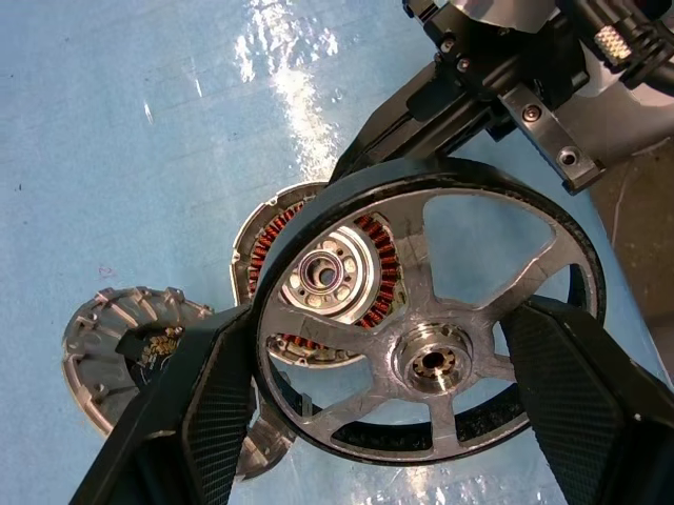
Do you have the spoked rotor in sight?
yep
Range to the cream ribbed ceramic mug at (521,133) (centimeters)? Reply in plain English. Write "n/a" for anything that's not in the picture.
n/a
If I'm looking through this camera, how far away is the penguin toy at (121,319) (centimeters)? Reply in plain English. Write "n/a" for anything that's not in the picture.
n/a
